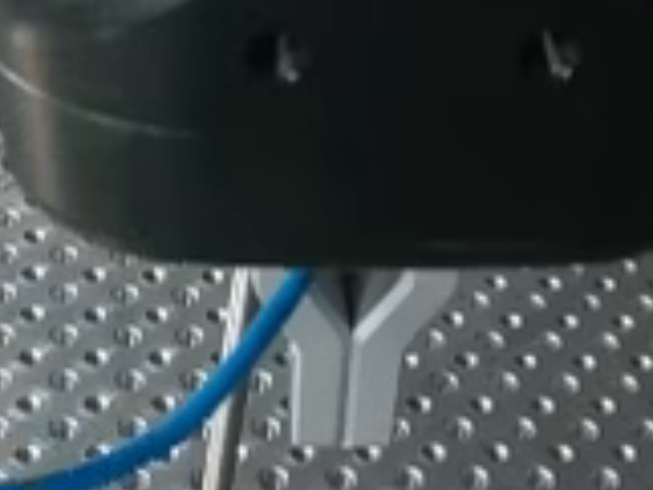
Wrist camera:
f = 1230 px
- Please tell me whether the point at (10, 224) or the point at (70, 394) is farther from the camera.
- It's the point at (10, 224).
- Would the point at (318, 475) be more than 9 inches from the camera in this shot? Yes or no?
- Yes.
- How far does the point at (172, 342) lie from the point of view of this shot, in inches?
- Depth: 15.2 inches.
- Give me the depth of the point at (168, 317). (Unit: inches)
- Around 15.6 inches.
